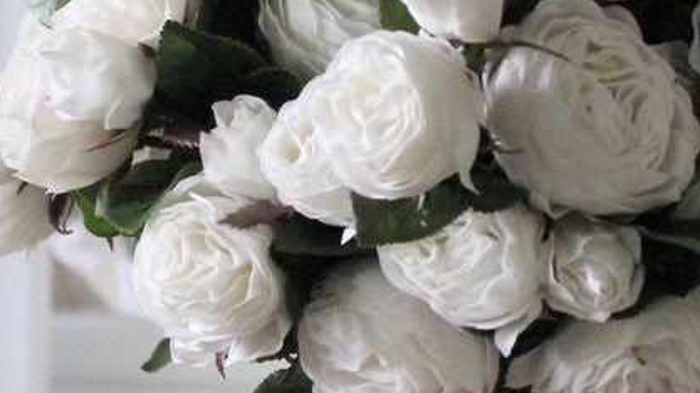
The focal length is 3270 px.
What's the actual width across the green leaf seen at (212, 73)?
I'd put it at 3.5 cm.
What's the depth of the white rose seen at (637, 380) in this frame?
Roughly 126.2 cm.
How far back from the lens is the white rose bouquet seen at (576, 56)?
The camera is 124.0 cm from the white rose bouquet seen at (576, 56).
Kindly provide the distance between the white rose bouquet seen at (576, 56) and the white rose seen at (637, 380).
~12.7 cm
